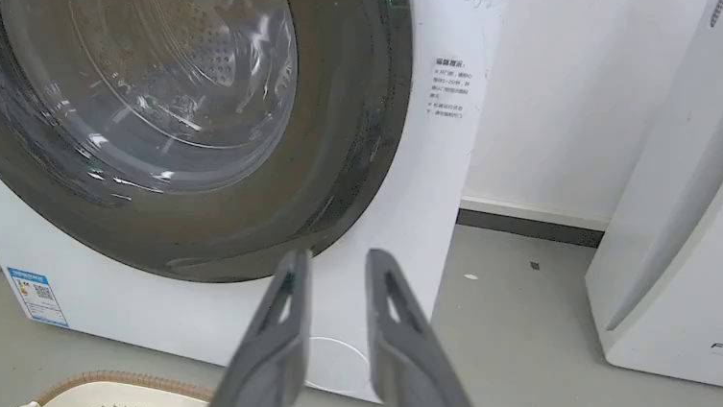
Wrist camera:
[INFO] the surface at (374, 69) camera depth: 35 cm
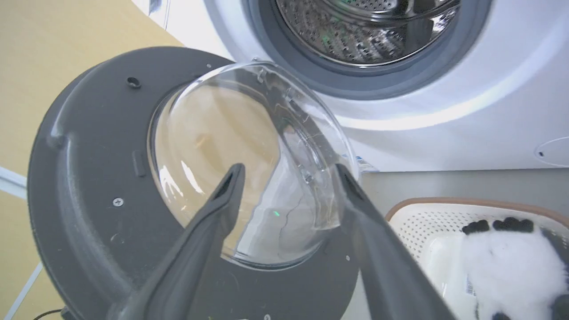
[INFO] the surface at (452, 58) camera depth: 30 cm
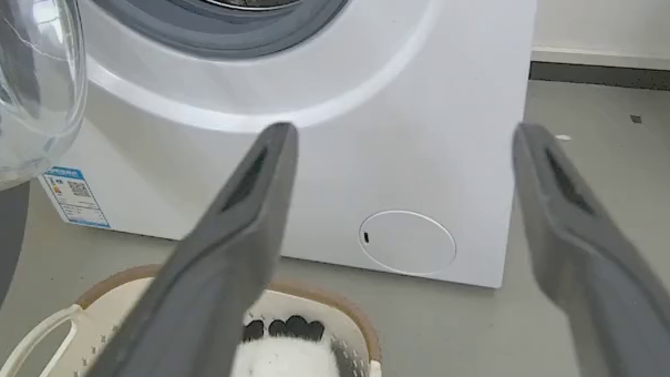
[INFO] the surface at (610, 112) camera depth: 91 cm
